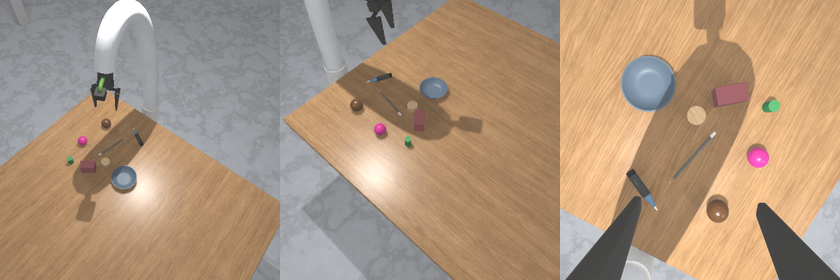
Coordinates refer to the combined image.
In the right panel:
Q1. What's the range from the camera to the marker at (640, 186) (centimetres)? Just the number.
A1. 39.8

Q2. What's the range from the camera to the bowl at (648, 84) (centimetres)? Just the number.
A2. 39.6

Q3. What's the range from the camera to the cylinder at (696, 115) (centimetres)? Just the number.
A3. 39.2

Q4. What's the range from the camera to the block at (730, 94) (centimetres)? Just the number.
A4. 36.9

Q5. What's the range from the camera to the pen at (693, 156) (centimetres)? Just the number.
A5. 41.4

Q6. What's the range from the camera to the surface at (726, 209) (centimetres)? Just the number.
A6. 39.6

